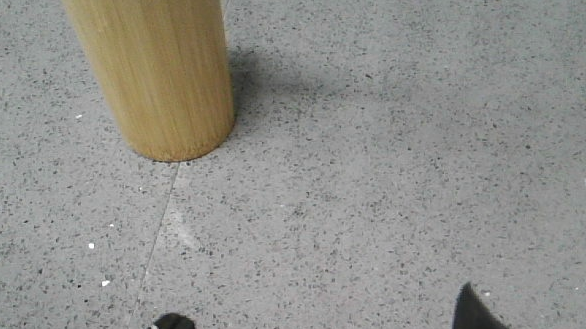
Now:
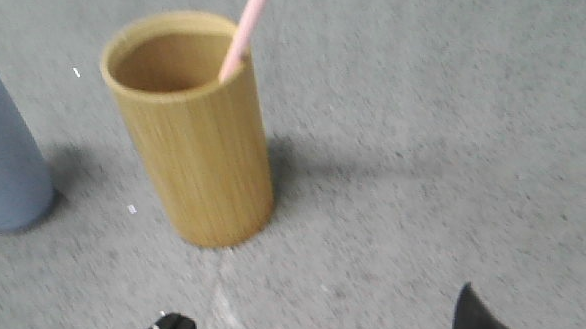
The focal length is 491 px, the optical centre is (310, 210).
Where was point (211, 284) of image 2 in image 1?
[163, 197]
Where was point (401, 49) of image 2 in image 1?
out of view
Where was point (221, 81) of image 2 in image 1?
out of view
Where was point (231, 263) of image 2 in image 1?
[186, 177]
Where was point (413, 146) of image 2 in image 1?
[383, 68]
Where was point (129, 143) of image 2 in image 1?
[78, 46]
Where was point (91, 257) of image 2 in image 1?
[34, 163]
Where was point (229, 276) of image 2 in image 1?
[183, 190]
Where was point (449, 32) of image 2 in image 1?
out of view
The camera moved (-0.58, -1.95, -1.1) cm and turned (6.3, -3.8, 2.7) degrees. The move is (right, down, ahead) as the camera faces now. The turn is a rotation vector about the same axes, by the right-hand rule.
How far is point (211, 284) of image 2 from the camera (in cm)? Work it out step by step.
Match in image 1: (163, 197)
Lens distortion: small
Corrected for the turn = (163, 197) rotated by (-6.3, 3.8, -2.7) degrees = (198, 257)
Shift in y = 257 - 284 = -27 px
Pixels from centre = 257 - 210 = 47 px
Depth = (focal length * move down - pixels from centre * move ahead) / shift = (491 * (-1.95) - 47 * (-1.1)) / (-27) = (-957.45 - (-51.7)) / (-27) = -905.75 / (-27) = 33.5 cm
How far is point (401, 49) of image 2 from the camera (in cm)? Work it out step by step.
Match in image 1: out of view, so can't triangulate
Depth ≈ 48.9 cm
